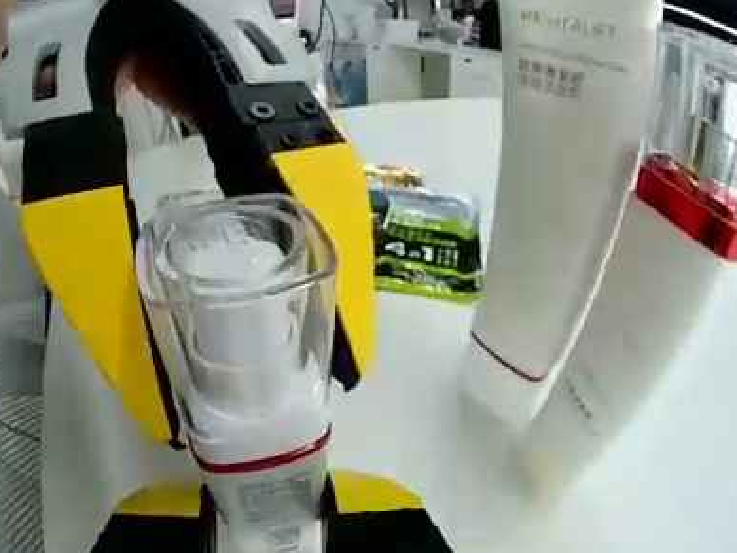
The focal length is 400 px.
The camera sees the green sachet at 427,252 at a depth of 11.3 inches.
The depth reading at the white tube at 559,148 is 4.5 inches.
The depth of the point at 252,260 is 2.2 inches.
